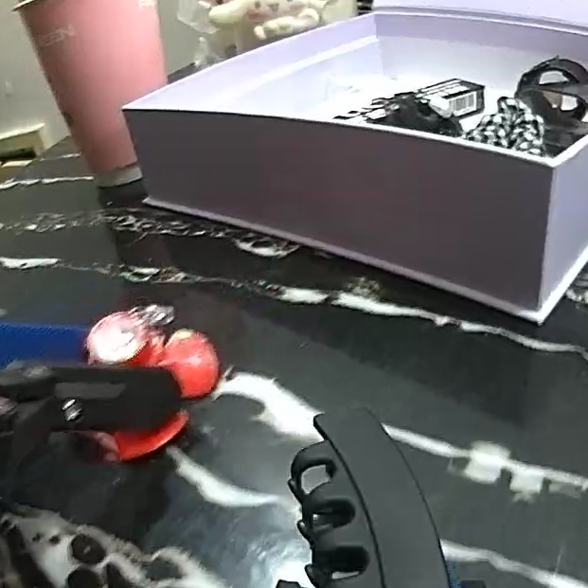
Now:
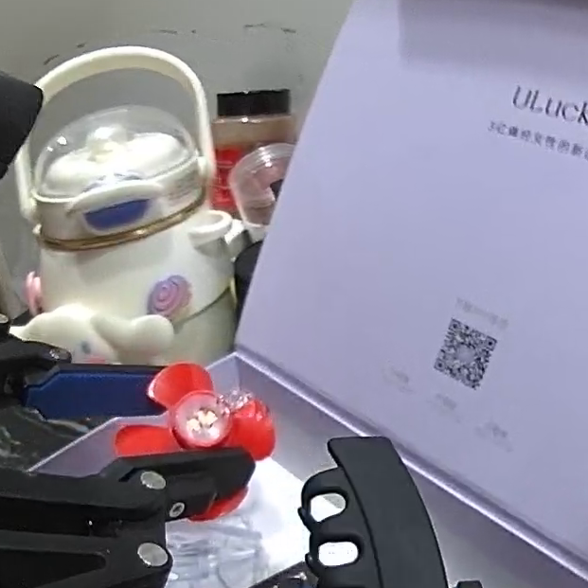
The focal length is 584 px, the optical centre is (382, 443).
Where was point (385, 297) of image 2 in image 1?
out of view
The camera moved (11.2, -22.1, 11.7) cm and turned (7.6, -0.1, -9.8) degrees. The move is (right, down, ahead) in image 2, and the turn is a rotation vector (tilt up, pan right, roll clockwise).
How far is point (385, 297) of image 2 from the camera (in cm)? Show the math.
In image 1: out of view, so can't triangulate
Depth ≈ 20.9 cm
